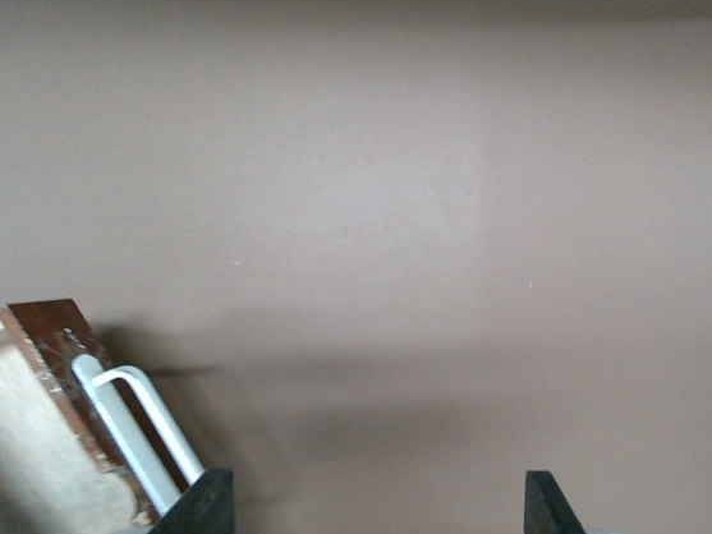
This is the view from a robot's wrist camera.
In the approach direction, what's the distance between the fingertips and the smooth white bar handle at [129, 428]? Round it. 20 centimeters
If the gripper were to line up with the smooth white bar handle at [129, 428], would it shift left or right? Left
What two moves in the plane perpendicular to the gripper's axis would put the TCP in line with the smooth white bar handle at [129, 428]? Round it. Left: 20 centimeters and down: 9 centimeters
